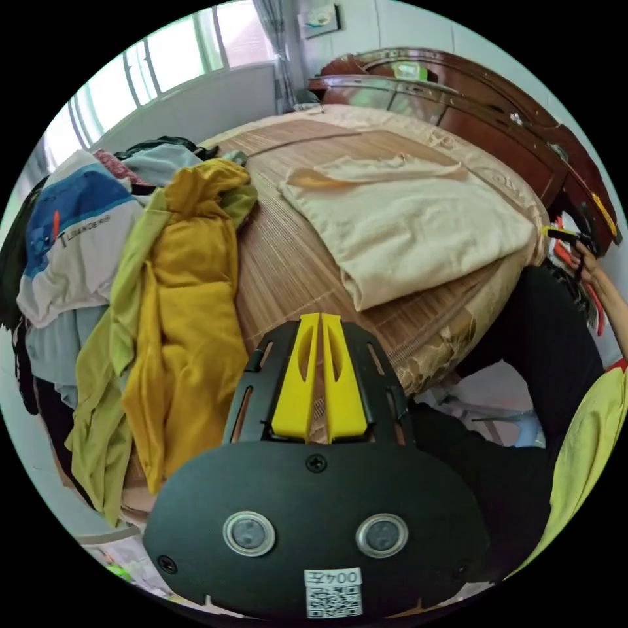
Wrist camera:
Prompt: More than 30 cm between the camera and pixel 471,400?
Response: Yes.

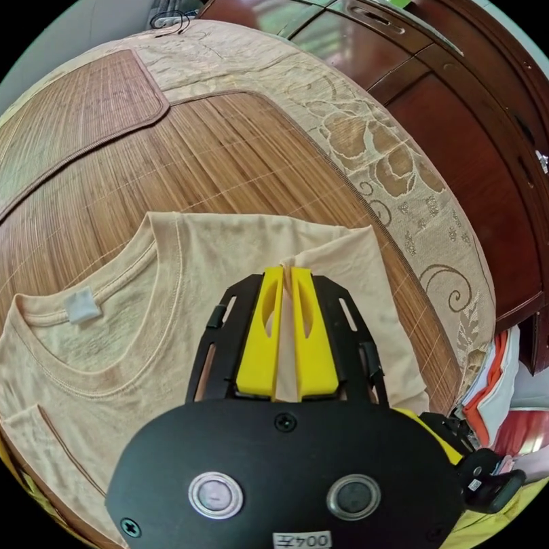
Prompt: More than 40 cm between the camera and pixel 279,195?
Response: No.

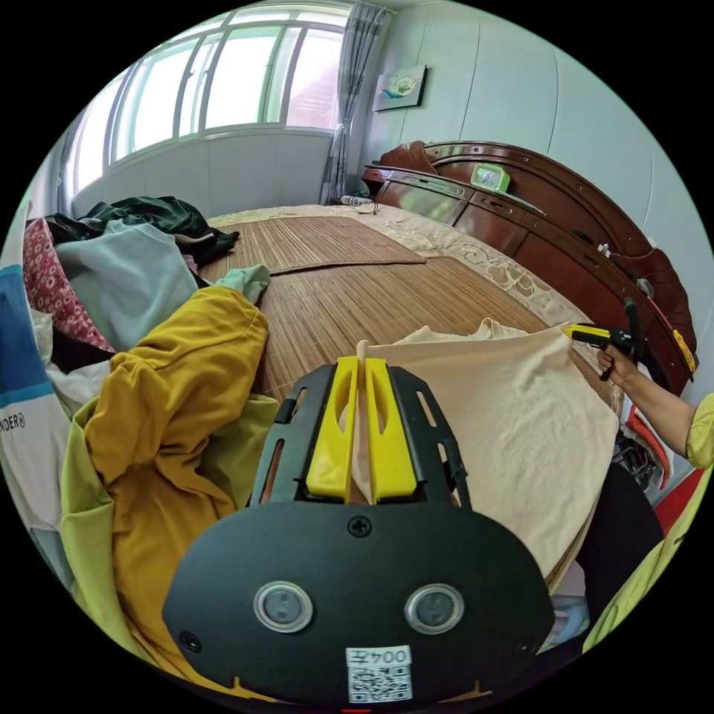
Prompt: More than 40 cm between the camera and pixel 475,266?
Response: Yes.

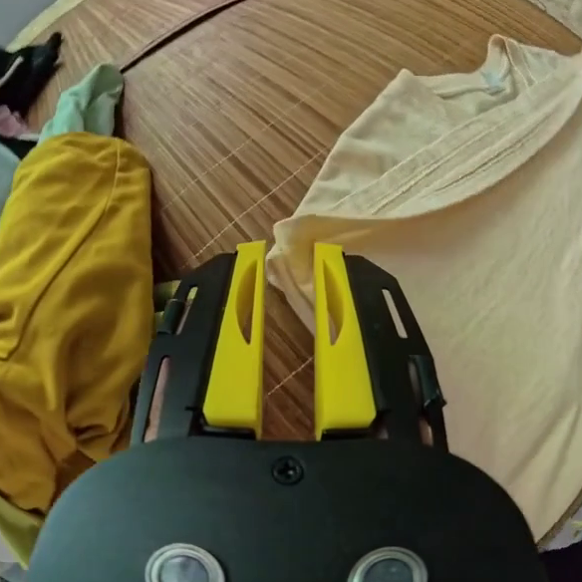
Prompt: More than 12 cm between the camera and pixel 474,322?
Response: Yes.

